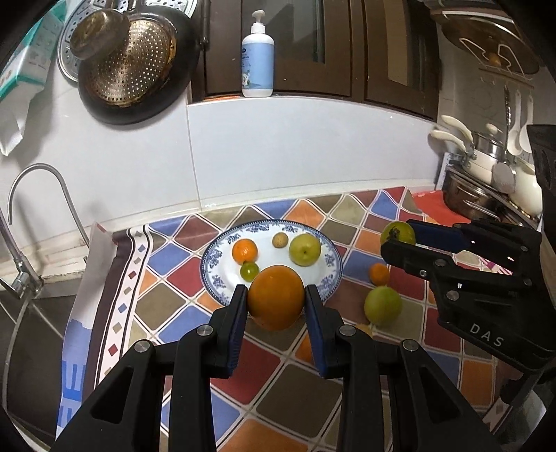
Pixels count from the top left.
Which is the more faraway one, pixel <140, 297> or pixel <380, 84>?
pixel <380, 84>
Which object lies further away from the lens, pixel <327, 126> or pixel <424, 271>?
pixel <327, 126>
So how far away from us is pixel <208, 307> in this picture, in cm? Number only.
26.6
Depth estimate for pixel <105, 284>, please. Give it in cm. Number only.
28.4
